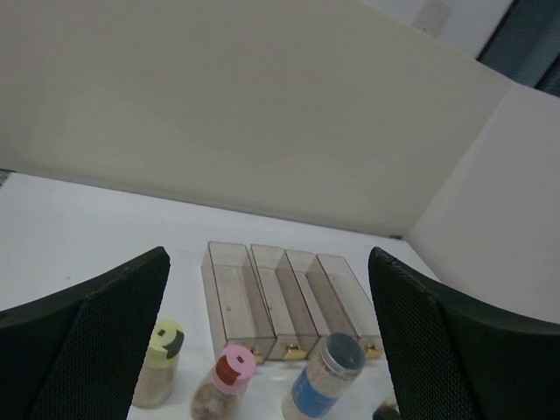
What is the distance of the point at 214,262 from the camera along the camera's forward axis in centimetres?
67.7

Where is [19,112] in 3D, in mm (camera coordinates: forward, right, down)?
(656, -503, -194)

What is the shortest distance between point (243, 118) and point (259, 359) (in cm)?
51.0

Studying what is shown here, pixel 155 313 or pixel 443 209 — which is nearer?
pixel 155 313

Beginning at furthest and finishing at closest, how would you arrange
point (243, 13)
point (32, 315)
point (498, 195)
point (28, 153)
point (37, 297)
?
1. point (498, 195)
2. point (28, 153)
3. point (243, 13)
4. point (37, 297)
5. point (32, 315)

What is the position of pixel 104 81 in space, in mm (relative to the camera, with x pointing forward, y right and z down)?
(660, -340, -255)

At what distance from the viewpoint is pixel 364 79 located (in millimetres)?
796

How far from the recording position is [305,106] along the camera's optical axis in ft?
2.63

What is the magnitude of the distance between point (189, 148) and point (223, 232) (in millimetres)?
209

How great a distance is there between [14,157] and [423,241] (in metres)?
1.14

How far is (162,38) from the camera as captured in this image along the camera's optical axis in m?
0.64

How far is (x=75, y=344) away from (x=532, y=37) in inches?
63.36

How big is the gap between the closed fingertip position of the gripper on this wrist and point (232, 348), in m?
0.33

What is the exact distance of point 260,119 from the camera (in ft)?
2.60

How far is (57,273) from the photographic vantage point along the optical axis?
537 millimetres

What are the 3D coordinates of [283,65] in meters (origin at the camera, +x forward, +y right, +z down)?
(0.728, 0.006, -0.314)

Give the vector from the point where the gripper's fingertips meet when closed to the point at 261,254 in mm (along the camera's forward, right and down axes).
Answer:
(577, -34, 70)

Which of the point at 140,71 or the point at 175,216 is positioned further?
the point at 175,216

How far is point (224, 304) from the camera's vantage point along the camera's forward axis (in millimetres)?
616

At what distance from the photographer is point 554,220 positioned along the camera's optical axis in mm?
810

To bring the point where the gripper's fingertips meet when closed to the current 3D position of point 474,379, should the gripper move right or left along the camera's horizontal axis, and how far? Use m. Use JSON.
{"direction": "right", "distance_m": 0.044}

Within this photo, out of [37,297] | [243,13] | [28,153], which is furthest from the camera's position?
[28,153]

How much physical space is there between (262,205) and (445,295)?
86.5 centimetres

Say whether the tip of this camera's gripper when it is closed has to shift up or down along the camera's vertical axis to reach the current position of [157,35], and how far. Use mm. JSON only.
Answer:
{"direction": "up", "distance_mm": 348}

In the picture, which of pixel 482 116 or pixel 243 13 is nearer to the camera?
pixel 243 13

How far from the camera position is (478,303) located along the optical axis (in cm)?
8.7

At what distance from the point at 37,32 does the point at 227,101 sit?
0.35 m
